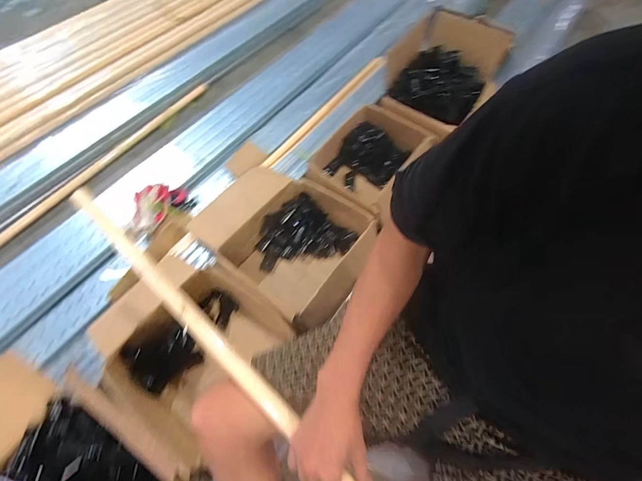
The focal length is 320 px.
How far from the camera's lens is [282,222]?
3.056 feet

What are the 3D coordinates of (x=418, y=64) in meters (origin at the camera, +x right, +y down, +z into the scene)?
(0.323, -0.586, 1.072)

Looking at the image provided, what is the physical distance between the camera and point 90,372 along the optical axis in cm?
68.6

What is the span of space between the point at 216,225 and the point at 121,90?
87.5 centimetres

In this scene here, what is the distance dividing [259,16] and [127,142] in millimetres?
838

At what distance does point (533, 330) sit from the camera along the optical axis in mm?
413

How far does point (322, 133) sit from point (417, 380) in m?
0.833

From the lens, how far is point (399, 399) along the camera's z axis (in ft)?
1.450

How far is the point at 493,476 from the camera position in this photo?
41.3 centimetres

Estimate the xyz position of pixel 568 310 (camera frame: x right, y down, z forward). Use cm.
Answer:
(31.2, 8.8, 40.6)

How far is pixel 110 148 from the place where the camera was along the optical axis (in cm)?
118.5

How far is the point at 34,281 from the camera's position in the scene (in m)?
0.856

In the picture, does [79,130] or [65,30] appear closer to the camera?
[79,130]

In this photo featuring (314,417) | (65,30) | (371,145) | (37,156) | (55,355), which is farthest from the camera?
(65,30)

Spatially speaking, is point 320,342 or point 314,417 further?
point 320,342

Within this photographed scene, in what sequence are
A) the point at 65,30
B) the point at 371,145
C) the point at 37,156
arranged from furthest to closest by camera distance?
the point at 65,30
the point at 37,156
the point at 371,145

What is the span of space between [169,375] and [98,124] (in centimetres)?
105.8

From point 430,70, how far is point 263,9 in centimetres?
91.6

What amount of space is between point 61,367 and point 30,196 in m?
0.606

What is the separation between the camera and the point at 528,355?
0.408m

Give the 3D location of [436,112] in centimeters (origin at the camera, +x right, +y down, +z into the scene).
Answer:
(37.6, -41.5, 104.8)

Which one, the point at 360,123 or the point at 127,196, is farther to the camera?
the point at 127,196

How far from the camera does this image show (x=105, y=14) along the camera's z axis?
1.371 meters
